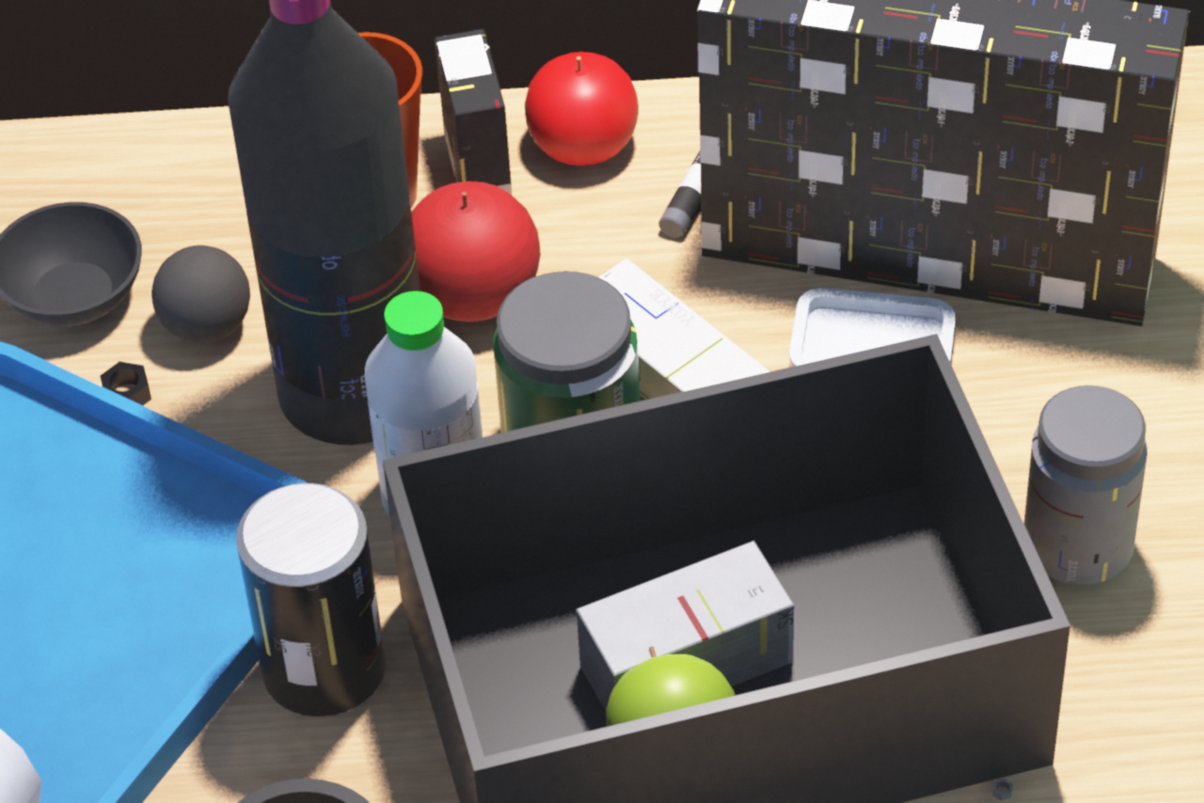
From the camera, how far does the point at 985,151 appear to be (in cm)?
181.6

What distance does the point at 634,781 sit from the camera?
63.23 inches

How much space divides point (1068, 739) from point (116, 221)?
63.9 centimetres

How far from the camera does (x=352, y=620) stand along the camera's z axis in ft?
5.507

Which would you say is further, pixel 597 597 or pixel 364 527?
pixel 597 597

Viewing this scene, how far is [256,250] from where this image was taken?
1.767 meters

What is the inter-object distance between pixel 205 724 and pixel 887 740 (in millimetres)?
363

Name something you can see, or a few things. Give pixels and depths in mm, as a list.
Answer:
- jar [563, 350]: 1759 mm
- nut [128, 377]: 1885 mm

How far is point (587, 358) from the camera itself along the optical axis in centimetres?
175.4

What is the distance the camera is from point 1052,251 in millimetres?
1862

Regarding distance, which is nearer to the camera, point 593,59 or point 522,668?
point 522,668

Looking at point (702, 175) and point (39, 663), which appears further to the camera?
point (702, 175)

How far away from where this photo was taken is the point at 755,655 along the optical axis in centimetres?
172.1

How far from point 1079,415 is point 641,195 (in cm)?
36.9

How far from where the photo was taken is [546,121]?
1.953 metres

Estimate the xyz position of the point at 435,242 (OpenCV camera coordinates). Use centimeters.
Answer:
(-9.4, -9.0, 186.1)

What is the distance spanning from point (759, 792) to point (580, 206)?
0.461 metres

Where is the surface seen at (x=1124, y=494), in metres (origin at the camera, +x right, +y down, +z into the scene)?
(0.272, 0.048, 1.713)
